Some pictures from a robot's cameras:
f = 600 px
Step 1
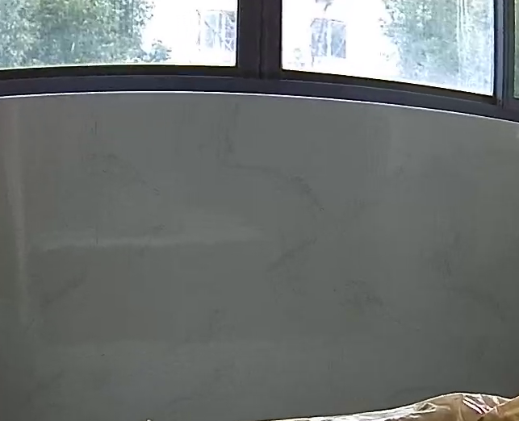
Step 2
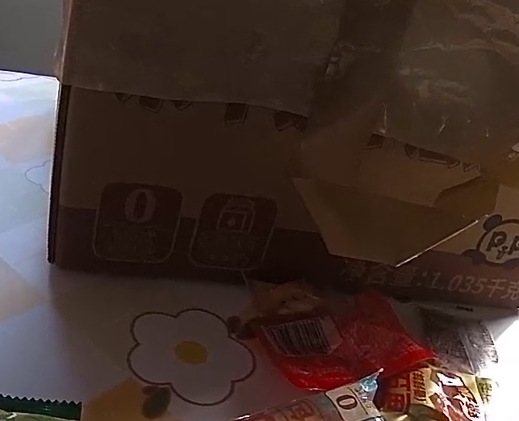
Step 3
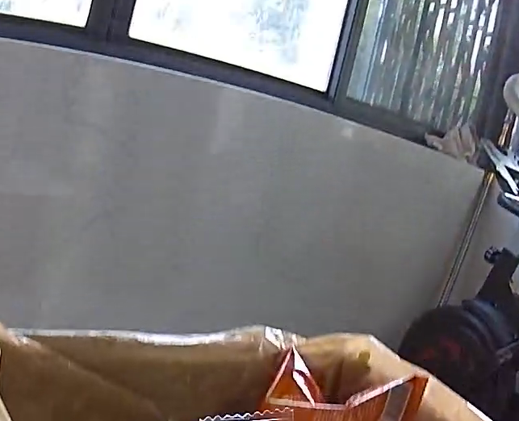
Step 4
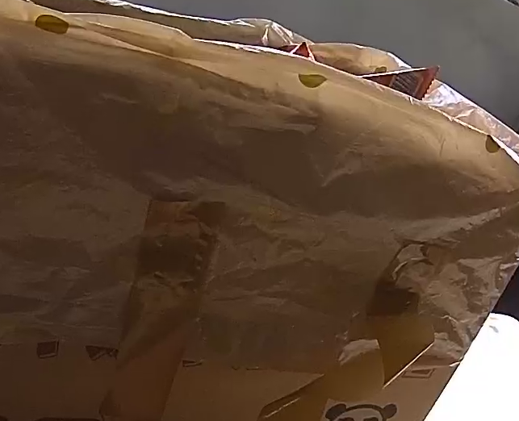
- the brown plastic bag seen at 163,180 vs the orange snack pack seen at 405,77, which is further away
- The orange snack pack
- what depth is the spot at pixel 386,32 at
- Roughly 1.65 m
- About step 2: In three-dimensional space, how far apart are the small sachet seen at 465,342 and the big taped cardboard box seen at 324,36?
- Roughly 0.18 m
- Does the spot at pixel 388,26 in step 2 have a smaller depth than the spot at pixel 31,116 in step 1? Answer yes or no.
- Yes
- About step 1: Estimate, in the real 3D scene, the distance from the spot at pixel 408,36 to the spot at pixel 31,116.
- Roughly 1.00 m
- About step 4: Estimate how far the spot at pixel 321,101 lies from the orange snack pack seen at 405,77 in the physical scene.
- Roughly 0.15 m
